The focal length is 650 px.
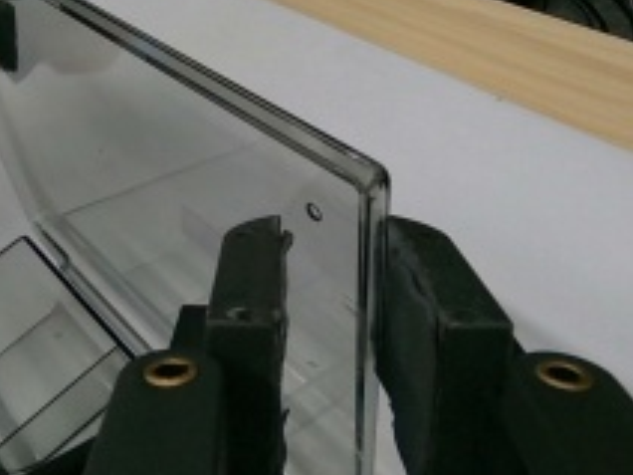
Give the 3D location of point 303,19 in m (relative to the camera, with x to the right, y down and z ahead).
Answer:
(-0.009, -0.136, 0.401)

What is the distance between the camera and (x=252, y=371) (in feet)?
0.237

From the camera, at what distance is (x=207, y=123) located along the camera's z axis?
0.112 metres

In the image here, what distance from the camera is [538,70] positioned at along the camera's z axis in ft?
1.213

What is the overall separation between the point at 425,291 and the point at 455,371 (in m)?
0.011

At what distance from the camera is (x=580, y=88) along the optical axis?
356 mm

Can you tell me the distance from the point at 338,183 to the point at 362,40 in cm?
31.2

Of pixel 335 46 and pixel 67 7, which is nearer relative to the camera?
pixel 67 7

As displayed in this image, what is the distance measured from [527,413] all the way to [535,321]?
0.643ft

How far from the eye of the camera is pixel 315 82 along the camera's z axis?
1.181 ft

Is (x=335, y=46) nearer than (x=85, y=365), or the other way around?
(x=85, y=365)

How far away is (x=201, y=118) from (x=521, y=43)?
32.0 cm

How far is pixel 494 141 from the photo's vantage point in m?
0.311

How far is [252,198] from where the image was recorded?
0.107 m

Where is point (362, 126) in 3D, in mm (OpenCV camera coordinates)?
(23, -56, 332)

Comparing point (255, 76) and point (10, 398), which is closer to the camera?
point (10, 398)

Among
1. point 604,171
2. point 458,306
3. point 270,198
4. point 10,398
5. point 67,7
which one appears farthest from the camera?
point 604,171

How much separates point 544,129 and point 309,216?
9.77 inches

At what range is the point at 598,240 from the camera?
269mm

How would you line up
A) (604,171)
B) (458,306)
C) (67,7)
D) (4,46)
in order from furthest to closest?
(604,171) > (4,46) > (67,7) > (458,306)

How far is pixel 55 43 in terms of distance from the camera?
0.566ft

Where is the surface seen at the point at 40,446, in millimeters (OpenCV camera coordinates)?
(-103, 78, 236)

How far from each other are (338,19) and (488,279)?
236 mm
